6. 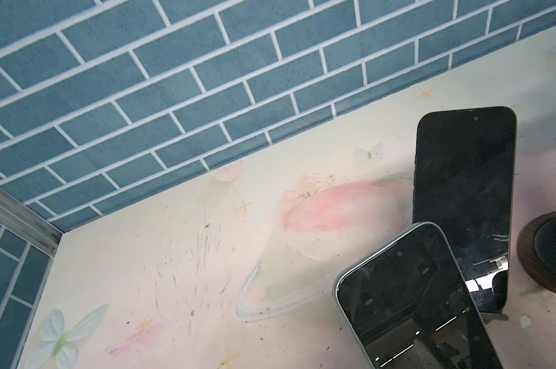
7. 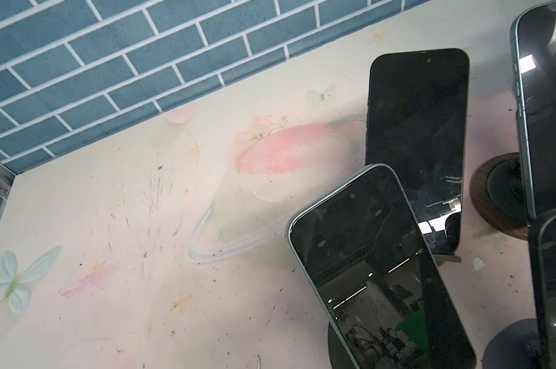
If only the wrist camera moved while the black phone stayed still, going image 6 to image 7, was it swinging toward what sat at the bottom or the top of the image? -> the bottom
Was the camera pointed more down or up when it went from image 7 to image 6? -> up
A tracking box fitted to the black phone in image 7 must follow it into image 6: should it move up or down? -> down
